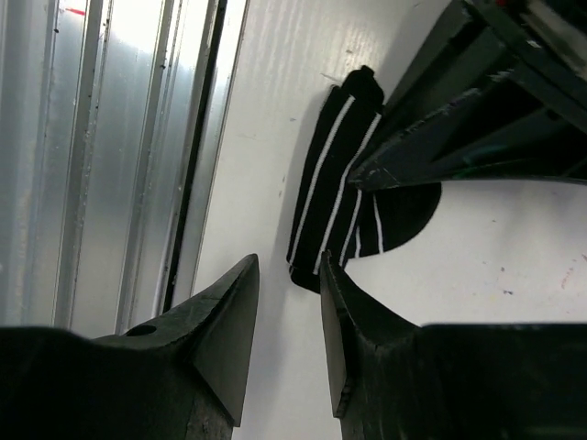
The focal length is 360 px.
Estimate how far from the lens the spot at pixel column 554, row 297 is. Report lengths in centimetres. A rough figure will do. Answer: 22 cm
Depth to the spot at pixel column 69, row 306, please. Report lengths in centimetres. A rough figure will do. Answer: 18 cm
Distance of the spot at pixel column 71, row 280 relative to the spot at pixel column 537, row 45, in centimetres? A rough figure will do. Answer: 21 cm
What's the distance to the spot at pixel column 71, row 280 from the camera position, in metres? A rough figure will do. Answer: 0.18 m
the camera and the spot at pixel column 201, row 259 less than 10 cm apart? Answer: No
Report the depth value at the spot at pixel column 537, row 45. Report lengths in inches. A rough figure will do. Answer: 4 in
